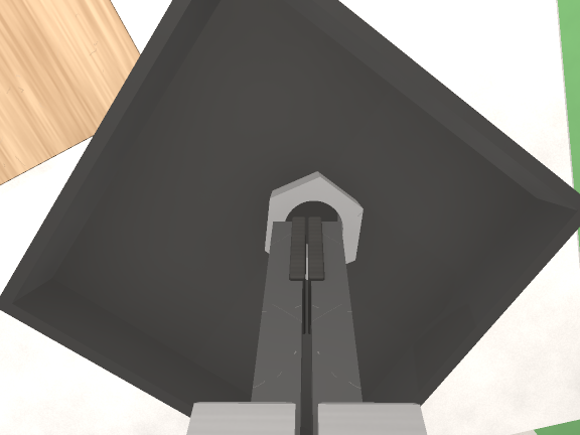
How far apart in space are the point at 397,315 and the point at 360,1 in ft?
0.47

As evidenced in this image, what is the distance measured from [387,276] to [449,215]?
0.133ft

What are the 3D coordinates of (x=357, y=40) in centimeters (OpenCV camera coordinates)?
(2.5, -6.5, 14.8)

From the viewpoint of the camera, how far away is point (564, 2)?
855 mm

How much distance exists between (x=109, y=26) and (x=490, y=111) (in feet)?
0.55

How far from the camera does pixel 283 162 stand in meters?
0.18

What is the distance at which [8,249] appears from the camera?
19.5cm

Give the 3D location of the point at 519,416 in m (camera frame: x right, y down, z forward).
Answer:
(0.124, 0.108, 0.212)

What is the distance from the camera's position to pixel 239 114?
0.579ft

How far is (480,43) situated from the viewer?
0.562ft

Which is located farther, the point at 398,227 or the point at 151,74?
the point at 398,227

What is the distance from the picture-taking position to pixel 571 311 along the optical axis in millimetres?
198

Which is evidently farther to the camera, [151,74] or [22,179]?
[22,179]

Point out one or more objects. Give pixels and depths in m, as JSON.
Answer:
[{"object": "nut", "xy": [318, 192], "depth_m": 0.163}, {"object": "tray", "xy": [251, 129], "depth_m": 0.178}]

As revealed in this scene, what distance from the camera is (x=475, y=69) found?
6.84 inches

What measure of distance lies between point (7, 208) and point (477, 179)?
0.710 ft

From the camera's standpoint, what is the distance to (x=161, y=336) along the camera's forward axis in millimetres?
201
